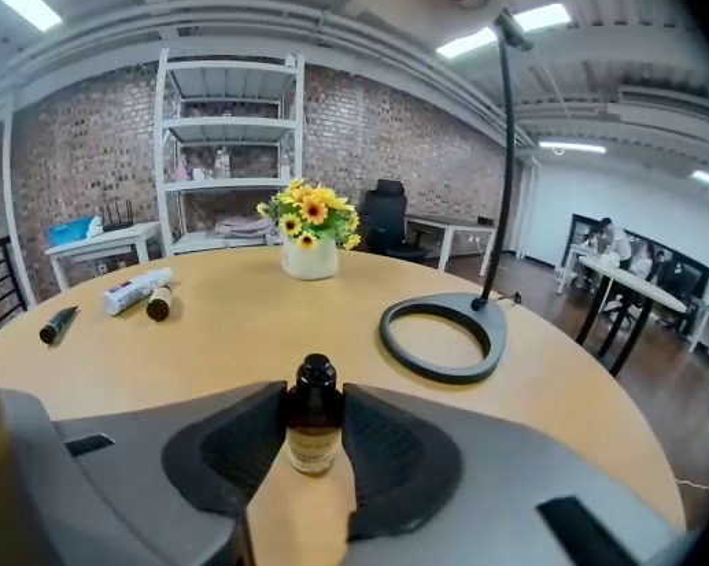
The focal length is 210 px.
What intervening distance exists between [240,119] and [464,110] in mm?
3425

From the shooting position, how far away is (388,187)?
2.125m

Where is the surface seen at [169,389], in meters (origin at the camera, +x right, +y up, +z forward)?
(-0.157, -0.097, 0.125)

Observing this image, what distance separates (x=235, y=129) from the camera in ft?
3.756

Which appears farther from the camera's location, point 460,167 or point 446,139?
point 460,167

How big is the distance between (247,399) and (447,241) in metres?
2.470

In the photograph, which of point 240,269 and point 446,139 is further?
point 446,139

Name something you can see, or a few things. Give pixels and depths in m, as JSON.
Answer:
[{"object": "small amber dropper bottle", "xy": [313, 433], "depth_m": 0.090}]

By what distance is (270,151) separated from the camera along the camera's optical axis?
5.570ft

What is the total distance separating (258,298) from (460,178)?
3828 mm

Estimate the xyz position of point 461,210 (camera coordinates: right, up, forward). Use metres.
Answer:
(1.879, 1.236, 3.375)

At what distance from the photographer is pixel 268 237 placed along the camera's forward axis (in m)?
1.381

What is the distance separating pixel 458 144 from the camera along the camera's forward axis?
112.55 inches

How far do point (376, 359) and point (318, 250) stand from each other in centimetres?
22.5

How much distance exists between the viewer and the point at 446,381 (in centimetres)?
18.1

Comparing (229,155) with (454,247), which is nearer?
(229,155)

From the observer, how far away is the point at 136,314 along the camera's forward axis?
20.2 centimetres

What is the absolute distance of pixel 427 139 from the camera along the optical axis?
2.540 metres
